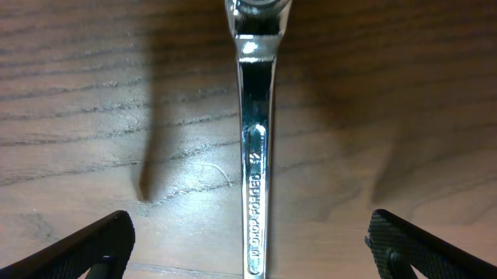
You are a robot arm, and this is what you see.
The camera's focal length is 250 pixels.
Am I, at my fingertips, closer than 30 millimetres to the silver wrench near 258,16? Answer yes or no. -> no
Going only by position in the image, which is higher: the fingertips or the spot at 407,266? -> the fingertips
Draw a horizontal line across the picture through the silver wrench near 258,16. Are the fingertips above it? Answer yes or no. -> no
